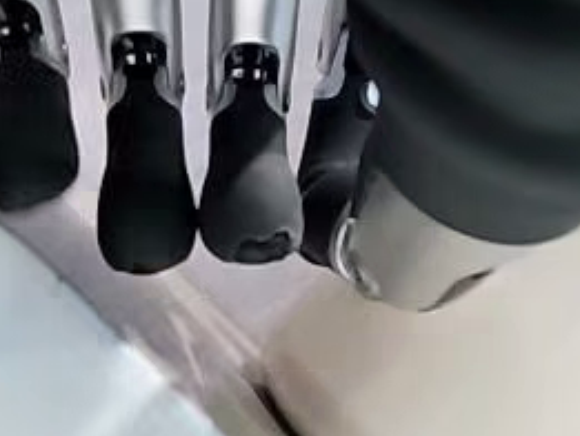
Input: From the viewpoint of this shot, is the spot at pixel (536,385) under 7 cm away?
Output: No
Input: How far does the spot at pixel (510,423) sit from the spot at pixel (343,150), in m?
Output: It comes to 0.070 m.
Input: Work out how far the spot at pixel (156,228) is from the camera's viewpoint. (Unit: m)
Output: Maybe 0.127 m.
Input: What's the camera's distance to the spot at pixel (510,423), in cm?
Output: Depth: 15.7 cm.
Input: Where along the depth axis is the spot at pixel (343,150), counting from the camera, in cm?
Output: 13.8 cm.
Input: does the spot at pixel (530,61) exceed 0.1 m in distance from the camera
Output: No
